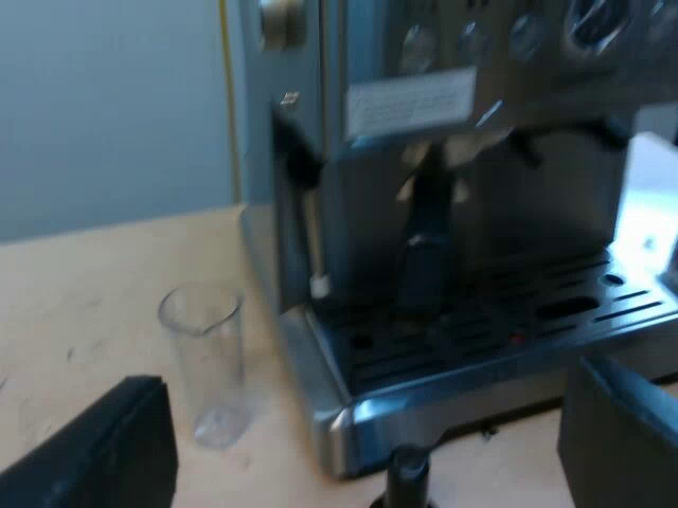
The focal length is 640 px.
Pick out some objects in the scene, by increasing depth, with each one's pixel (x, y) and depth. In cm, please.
- silver espresso machine: [429, 224], 32.8 cm
- black cylindrical object: [408, 470], 35.9 cm
- clear drinking glass: [203, 320], 43.4 cm

